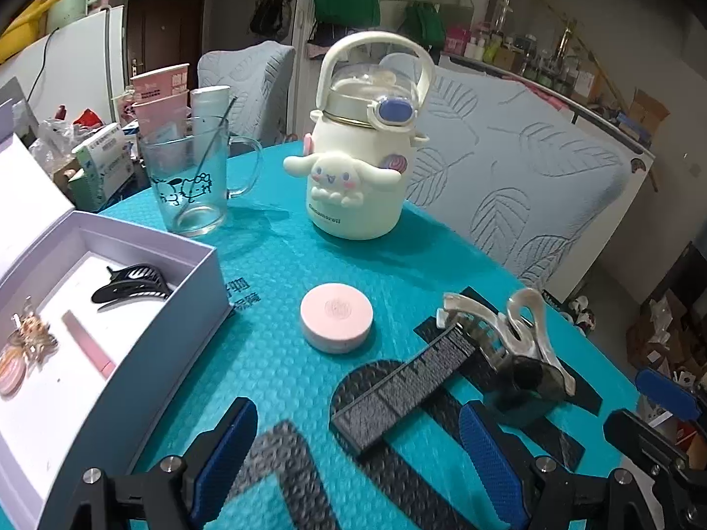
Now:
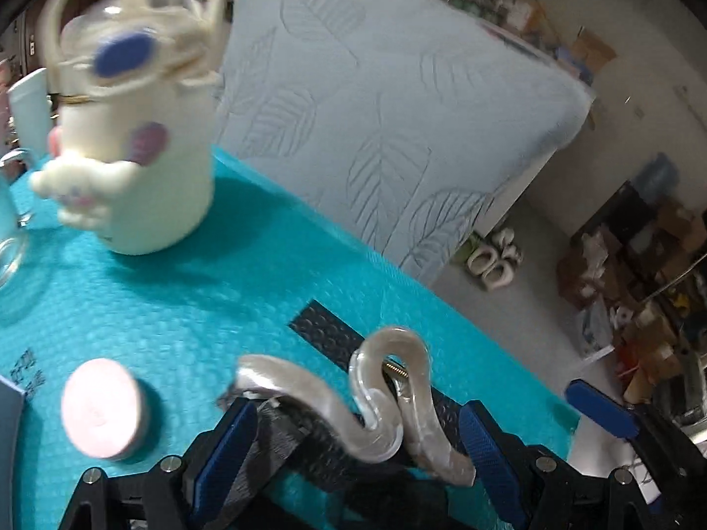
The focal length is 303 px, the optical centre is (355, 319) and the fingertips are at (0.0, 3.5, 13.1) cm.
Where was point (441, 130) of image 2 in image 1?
[536, 192]
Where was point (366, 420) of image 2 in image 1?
[516, 332]
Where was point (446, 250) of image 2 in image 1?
[540, 280]
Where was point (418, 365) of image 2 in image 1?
[539, 312]
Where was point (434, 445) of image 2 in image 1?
[551, 358]
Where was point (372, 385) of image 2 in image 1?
[517, 318]
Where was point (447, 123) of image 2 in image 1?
[539, 187]
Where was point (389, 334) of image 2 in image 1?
[525, 291]
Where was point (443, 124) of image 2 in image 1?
[537, 188]
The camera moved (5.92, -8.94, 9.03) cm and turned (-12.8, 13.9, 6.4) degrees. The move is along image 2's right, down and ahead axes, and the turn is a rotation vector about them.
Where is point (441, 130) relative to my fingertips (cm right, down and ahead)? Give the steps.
Same point in image 1: (536, 192)
Lens distortion: too large to triangulate
Estimated depth ≈ 23.6 cm
Right of the camera ≈ 8.1 cm
Down from the camera ≈ -17.8 cm
From the fingertips = (right, down, depth) − fingertips = (8.1, -17.8, 23.6) − (0.0, 3.5, 13.1) = (8.1, -21.3, 10.5) cm
Would closing now pinch that exact spot? no
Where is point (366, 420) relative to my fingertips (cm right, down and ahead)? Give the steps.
Same point in image 1: (516, 332)
Lens distortion: noticeable, but triangulation still works here
Corrected for the turn = (516, 332) rotated by (12.8, -13.9, -6.4) degrees = (430, 252)
Parallax in y = 252 − 420 = -168 px
Pixels from centre = 252 − 319 = -67 px
Depth = (focal length × move down − pixels from centre × move ahead) ÷ parallax = (303 × (-8.94) − (-67) × 9.03) ÷ (-168) = (-2708.82 − (-605.01)) ÷ (-168) = -2103.81 ÷ (-168) = 12.5 cm
Right of the camera = (x − centre x) × depth ÷ focal length = (366 − 355) × 12.5 ÷ 303 = 0.5 cm
Down from the camera = (y − centre y) × depth ÷ focal length = (420 − 319) × 12.5 ÷ 303 = 4.2 cm
From the fingertips = (right, down, depth) − fingertips = (0.5, 4.2, 12.5) − (0.0, 3.5, 13.1) = (0.5, 0.7, -0.6) cm
Would closing now pinch that exact spot? yes
